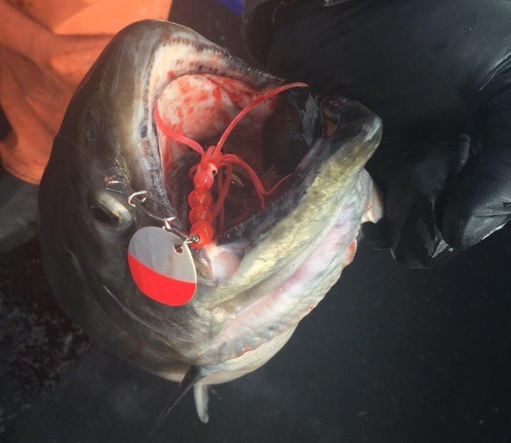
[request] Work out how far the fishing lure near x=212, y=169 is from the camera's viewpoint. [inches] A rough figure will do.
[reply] About 13 inches.
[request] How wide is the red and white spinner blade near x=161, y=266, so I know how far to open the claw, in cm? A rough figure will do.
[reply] About 3 centimeters.
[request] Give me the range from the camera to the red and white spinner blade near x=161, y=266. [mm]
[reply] About 326 millimeters.
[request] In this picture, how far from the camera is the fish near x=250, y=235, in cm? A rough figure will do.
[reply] About 33 centimeters.
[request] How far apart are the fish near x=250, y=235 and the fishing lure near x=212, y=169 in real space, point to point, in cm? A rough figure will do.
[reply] About 4 centimeters.
